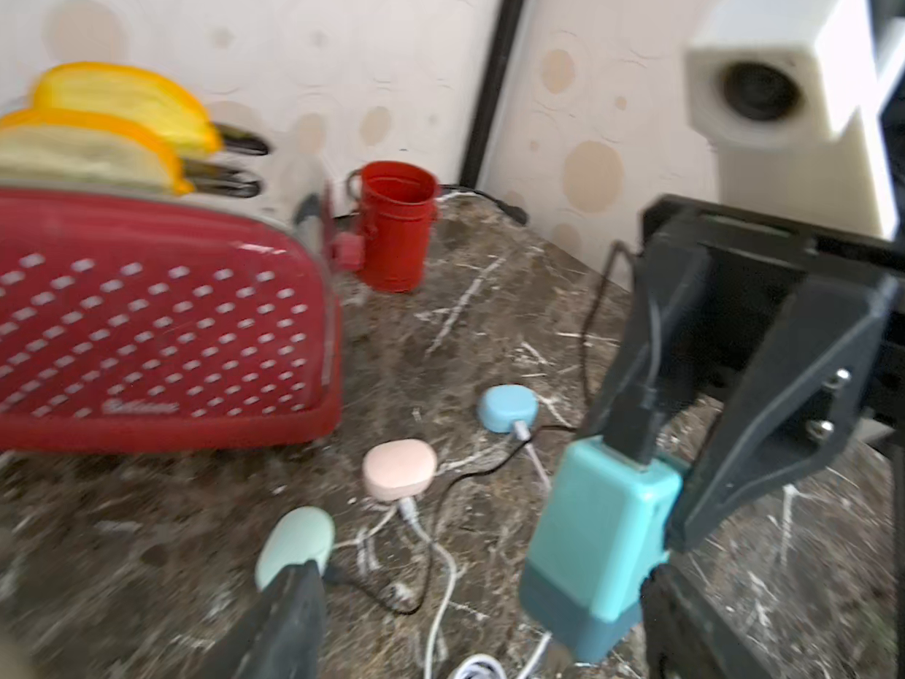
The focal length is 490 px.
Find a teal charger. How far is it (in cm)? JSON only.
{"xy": [598, 538], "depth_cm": 12.1}
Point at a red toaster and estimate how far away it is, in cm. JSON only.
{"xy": [106, 319], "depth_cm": 30.2}
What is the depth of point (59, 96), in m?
0.304
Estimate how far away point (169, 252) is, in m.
0.289
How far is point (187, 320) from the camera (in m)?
0.315
